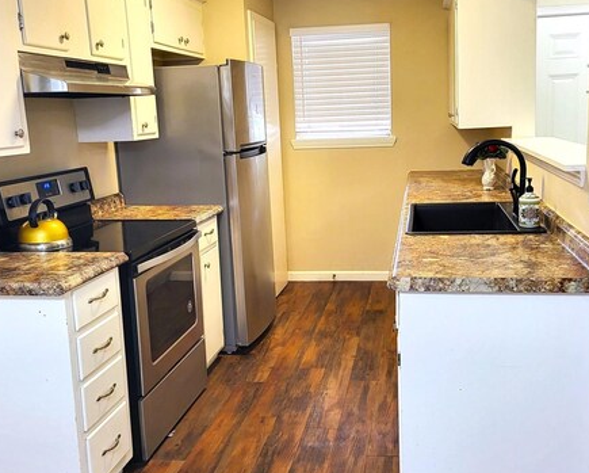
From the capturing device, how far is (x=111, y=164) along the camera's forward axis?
352 centimetres

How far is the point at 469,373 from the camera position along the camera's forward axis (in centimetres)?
186

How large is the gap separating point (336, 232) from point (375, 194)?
46 cm

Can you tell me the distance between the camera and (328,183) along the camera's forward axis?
5050 mm

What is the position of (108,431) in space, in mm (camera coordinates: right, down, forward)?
(-683, 720, 2322)

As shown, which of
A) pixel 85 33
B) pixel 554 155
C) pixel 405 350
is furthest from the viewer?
pixel 85 33

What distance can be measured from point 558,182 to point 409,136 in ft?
8.48

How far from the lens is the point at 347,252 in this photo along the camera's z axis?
5.14m

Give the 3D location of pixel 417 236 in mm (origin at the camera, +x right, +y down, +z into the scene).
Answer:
(484, 0, 2389)

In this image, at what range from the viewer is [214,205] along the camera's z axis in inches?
139

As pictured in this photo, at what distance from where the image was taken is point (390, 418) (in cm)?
282

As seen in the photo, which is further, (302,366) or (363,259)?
(363,259)

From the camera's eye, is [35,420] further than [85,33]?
No

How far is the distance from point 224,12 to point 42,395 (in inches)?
112

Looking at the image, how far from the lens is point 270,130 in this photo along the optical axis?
178 inches

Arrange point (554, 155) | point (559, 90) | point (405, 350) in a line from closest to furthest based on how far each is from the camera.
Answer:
point (405, 350) < point (554, 155) < point (559, 90)

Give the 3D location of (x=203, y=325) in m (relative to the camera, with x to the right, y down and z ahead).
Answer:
(-0.48, 0.47, 3.28)

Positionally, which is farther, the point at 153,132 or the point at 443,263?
the point at 153,132

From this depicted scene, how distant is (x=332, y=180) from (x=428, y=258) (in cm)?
304

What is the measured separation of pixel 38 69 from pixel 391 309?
2.83m

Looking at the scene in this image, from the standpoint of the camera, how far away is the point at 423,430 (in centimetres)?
192

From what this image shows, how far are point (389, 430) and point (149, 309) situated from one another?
1.17m

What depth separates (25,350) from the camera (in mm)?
2099
